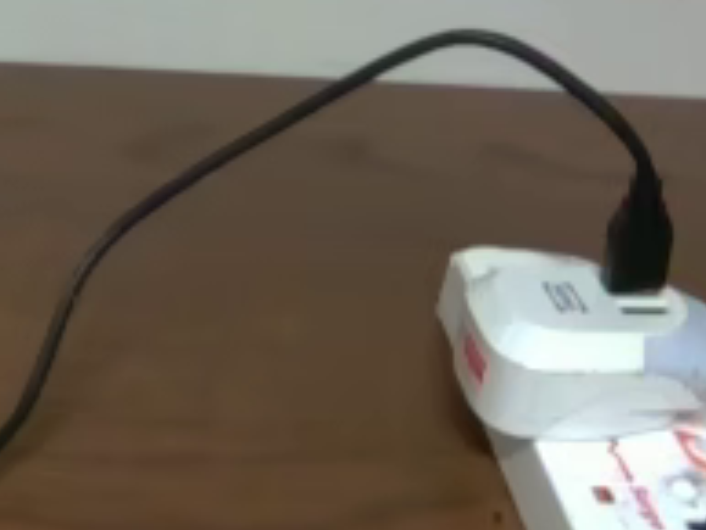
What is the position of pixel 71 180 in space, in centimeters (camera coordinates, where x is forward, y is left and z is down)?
(49.0, 11.8, -3.6)

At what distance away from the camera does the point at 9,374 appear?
0.374m

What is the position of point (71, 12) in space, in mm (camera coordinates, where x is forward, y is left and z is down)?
(587, 142, -128)

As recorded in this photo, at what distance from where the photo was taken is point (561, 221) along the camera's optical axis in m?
0.511

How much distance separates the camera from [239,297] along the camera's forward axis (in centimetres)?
43.1

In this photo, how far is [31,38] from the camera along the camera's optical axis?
0.590 metres

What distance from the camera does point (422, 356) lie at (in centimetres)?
41.9

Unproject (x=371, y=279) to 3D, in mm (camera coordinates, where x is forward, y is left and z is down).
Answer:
(455, -5, 5)

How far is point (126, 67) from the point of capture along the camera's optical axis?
1.987 ft

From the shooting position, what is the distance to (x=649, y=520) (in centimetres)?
33.3

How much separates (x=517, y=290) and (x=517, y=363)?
2.4 cm

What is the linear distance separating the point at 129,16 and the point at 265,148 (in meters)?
0.116

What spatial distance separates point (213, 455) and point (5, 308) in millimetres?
101

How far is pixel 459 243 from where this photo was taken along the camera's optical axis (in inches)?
19.12

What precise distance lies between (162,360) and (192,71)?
25.7 cm

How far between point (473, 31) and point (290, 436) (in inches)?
12.14

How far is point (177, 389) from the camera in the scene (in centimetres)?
38.2
